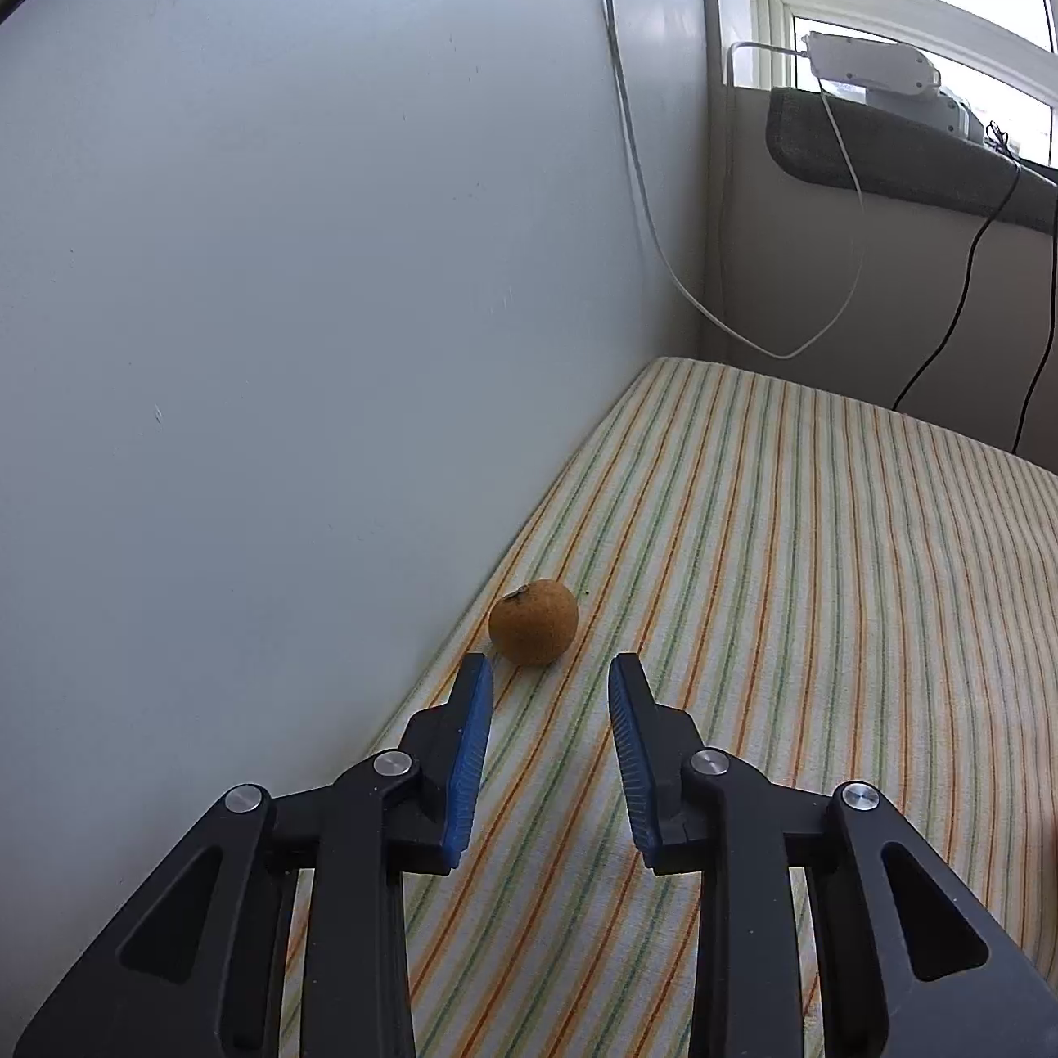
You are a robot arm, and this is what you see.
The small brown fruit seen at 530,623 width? about 26 mm
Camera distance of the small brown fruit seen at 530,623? about 138 mm
